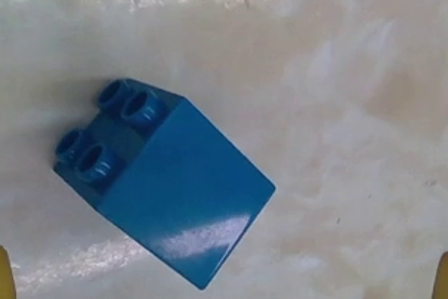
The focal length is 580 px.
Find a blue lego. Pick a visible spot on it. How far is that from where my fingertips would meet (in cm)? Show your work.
Where the fingertips would meet: pixel (224, 277), depth ≈ 9.4 cm
Blue lego: pixel (151, 163), depth ≈ 13.1 cm
Forward = object depth - fingertip depth = 13.1 - 9.4 = 3.7 cm
Right of the fingertips ≈ -1.6 cm
Down from the fingertips ≈ -1.2 cm
Straight-line distance = sqrt(forward^2 + right^2 + down^2) = sqrt(3.7^2 + (-1.6)^2 + (-1.2)^2) = 4.2 cm
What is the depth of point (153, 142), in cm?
13.0
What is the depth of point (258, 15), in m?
0.180
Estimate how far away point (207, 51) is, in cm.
17.2
